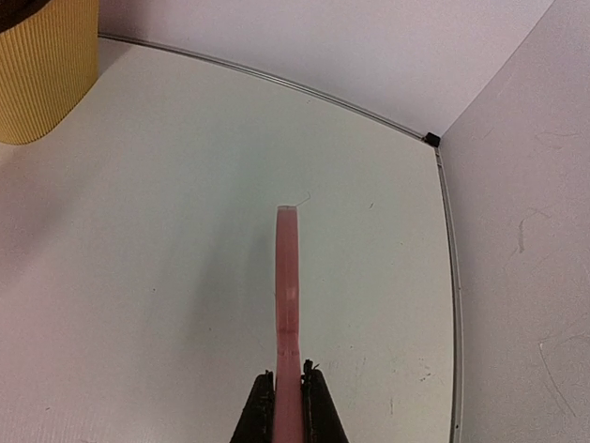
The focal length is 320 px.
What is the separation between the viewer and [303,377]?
0.09 meters

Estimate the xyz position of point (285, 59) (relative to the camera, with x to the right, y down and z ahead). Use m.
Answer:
(-0.016, -0.284, 0.518)

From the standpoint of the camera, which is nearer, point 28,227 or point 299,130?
point 28,227

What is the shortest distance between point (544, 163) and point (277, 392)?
16.93 inches

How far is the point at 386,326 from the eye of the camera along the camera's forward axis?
1.144 feet

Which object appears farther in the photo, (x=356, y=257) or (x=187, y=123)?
(x=187, y=123)

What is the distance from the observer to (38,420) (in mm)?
186

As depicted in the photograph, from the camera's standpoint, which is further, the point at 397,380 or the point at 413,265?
the point at 413,265

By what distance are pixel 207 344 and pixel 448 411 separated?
0.29 metres

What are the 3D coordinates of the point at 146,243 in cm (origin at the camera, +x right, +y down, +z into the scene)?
(-15.4, 2.3, 31.1)

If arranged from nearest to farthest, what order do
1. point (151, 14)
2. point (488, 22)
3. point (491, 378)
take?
point (491, 378), point (488, 22), point (151, 14)

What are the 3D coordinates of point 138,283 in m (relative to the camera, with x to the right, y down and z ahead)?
(-0.153, 0.061, 0.287)

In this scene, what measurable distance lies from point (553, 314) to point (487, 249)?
15.0 cm

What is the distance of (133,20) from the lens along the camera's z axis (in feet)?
1.51

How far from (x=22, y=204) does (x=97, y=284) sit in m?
0.14

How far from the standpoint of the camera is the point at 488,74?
460 mm

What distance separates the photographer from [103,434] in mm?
204

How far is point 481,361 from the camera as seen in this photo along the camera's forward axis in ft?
1.11

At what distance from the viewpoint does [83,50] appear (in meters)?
0.33

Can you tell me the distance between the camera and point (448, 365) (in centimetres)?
34.4

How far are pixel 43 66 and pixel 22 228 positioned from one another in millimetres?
187

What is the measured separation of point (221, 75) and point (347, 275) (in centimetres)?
37.2

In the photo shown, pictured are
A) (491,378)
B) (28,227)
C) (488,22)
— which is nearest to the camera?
(28,227)
